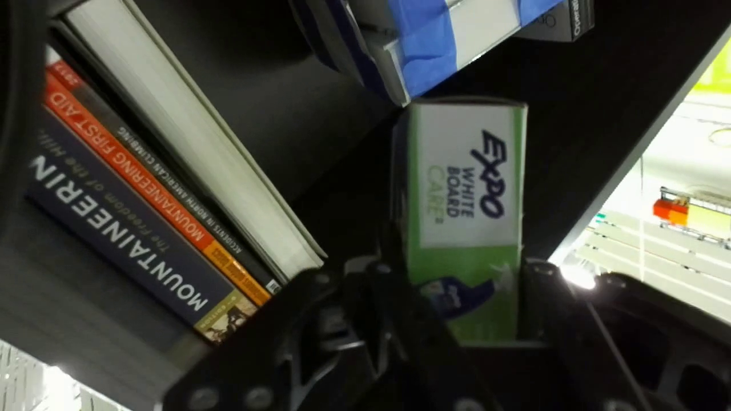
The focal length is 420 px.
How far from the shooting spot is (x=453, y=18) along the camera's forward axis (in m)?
0.34

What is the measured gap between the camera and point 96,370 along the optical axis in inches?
6.45

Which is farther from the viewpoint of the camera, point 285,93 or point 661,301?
point 285,93

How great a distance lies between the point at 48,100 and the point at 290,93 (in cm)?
39.8

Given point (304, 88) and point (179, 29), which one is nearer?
point (179, 29)

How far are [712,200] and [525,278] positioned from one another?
4872 mm

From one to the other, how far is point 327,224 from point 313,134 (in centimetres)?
14.1

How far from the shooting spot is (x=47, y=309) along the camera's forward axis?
14.8cm

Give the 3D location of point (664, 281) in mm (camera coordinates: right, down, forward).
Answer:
(2979, 760, 4185)

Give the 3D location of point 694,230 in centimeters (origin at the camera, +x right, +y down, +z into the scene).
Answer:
(314.4, 23.6, 401.6)

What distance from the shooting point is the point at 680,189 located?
4105mm

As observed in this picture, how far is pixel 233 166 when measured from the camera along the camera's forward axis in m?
0.25

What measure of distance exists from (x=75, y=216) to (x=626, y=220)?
16.890 feet

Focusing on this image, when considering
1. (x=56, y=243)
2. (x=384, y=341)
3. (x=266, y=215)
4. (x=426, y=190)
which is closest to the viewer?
(x=384, y=341)

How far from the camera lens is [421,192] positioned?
0.13 meters

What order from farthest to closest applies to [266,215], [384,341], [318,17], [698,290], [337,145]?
1. [698,290]
2. [337,145]
3. [318,17]
4. [266,215]
5. [384,341]

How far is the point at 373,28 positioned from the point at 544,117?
0.27 meters

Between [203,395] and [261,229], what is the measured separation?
0.662 ft

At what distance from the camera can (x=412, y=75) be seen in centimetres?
35.5

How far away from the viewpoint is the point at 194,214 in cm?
25.0

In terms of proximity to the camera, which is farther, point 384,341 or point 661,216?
point 661,216

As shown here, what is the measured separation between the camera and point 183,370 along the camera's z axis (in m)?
0.19

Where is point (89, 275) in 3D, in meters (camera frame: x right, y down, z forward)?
(-0.145, 0.037, 0.220)
